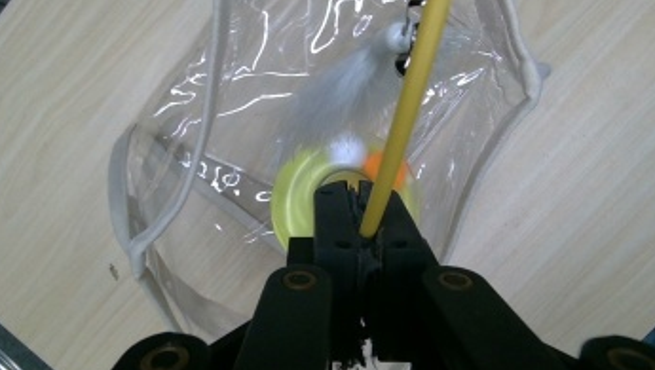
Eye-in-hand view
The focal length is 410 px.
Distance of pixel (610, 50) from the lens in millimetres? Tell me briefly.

343 mm or so.

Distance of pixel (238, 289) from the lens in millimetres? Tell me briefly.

360 mm or so.

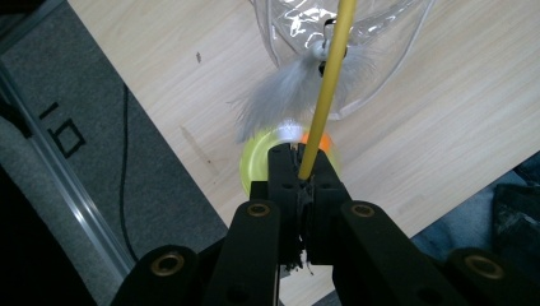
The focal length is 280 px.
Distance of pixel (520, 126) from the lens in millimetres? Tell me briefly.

363 mm or so.

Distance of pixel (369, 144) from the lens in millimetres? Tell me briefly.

382 mm or so.

